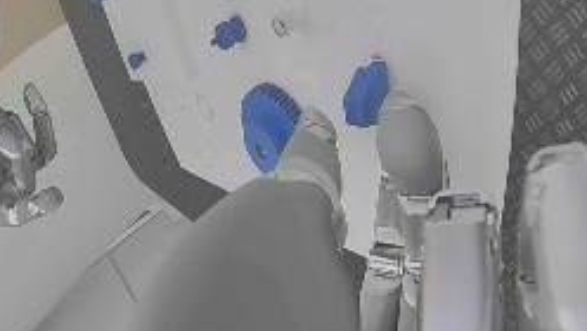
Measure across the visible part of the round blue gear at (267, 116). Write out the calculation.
Real size ~ 4.2 cm
Endpoints: (249, 151), (281, 91)
Size in the image = sqrt((281 - 249)**2 + (151 - 91)**2) = 68 px
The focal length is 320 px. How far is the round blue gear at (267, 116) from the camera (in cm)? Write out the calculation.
Distance from the camera = focal length * real size / size in the image = 320 * 4.2 / 68 = 19.8 cm
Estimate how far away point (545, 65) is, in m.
0.10
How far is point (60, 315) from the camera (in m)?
1.04
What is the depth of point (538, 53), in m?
0.10
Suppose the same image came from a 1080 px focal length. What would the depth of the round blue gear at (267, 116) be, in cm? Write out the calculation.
Distance from the camera = focal length * real size / size in the image = 1080 * 4.2 / 68 = 66.7 cm
